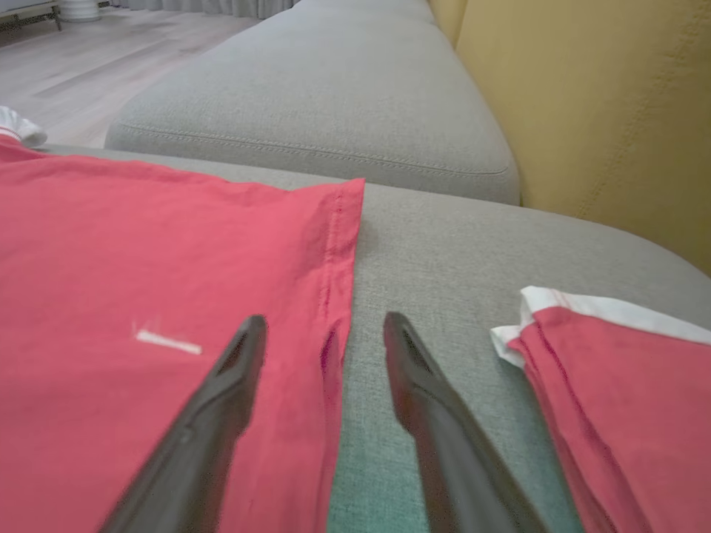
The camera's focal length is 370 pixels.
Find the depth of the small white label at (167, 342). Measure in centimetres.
Estimated at 14.2 cm.
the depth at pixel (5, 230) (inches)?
7.1 in or so.
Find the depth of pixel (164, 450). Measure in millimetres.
Approximately 61 mm.
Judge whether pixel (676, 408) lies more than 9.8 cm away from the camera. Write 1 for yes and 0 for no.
1
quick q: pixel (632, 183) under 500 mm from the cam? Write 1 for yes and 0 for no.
1
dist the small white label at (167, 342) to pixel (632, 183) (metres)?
Approximately 0.446 m.
